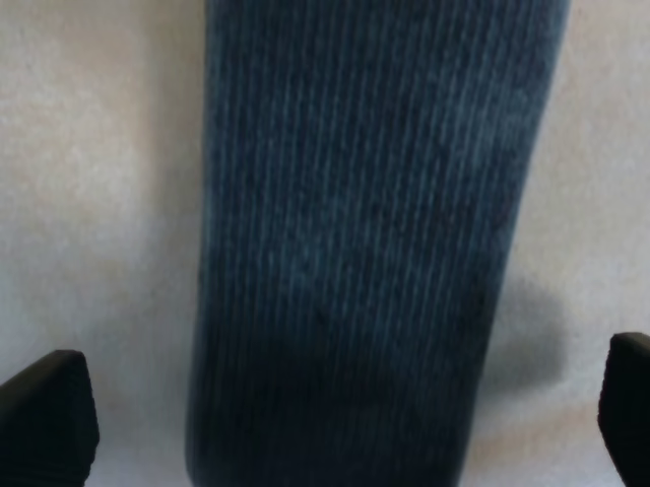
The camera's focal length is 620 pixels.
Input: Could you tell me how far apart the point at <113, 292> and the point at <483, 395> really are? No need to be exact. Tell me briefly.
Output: approx 9 cm
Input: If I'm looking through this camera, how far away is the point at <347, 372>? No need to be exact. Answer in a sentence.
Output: The camera is 12 cm from the point at <347, 372>.
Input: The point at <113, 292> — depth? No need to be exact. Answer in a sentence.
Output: I'd say 14 cm.
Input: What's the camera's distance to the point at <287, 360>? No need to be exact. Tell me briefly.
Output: 12 cm or so.
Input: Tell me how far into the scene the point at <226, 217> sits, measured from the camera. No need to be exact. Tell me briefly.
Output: Approximately 11 cm.
